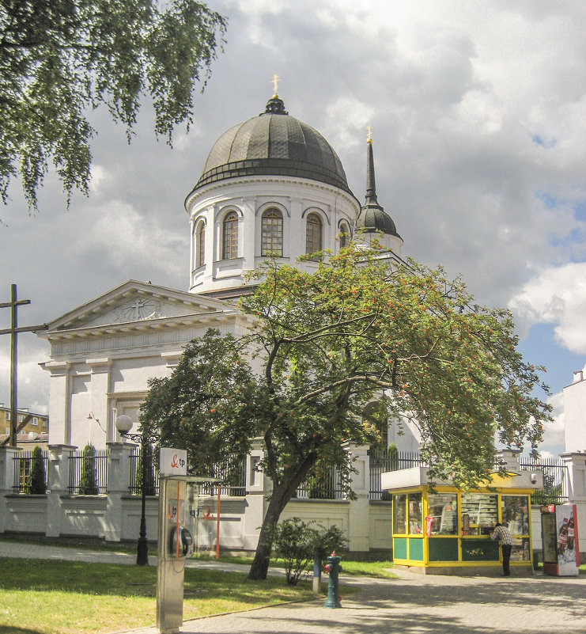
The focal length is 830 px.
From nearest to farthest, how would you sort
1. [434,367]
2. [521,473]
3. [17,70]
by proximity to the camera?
1. [17,70]
2. [434,367]
3. [521,473]

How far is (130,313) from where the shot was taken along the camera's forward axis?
114 ft

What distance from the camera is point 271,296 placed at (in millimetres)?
17047

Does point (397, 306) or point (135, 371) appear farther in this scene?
point (135, 371)

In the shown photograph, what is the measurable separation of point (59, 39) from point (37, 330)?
1059 inches

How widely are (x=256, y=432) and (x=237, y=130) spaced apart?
26.3 metres

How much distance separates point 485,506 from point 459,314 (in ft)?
23.8

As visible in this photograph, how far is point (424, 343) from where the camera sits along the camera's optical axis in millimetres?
14945

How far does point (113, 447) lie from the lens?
24.2 meters

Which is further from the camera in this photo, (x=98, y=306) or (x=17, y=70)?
(x=98, y=306)

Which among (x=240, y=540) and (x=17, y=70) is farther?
(x=240, y=540)

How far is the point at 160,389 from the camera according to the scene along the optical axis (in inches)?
722

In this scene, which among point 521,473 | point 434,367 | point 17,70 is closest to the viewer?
point 17,70

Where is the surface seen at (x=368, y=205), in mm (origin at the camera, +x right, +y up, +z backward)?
(5266, 7734, -57562)

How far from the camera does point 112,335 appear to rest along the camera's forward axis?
35062 mm

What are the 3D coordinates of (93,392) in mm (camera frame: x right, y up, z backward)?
(-8420, -3174, -35062)

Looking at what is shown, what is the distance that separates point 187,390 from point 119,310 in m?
18.1

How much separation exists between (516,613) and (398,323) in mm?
5197

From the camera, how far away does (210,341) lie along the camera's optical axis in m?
17.8

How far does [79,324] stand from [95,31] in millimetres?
26994

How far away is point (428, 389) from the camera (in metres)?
14.5

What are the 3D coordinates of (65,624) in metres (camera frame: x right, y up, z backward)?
(-2.88, -3.90, -10.51)

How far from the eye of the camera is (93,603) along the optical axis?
12164 mm
